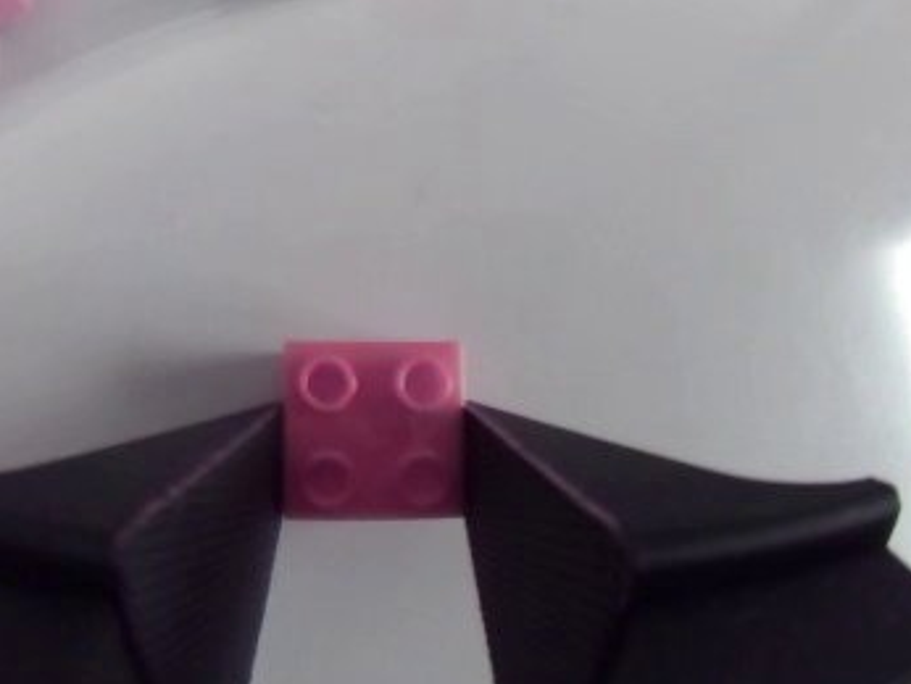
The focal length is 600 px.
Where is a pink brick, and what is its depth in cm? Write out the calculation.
Position in the image: (372, 390)
Edge pixels: (373, 343), (373, 516)
Apparent size = 516 − 343 = 173 px
Physical size ≈ 3.1 cm
Depth = focal length × physical size ÷ apparent size = 600 × 3.1 ÷ 173 = 10.8 cm
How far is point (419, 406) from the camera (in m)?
0.104
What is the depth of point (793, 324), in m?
0.130
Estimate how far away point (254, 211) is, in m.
0.127
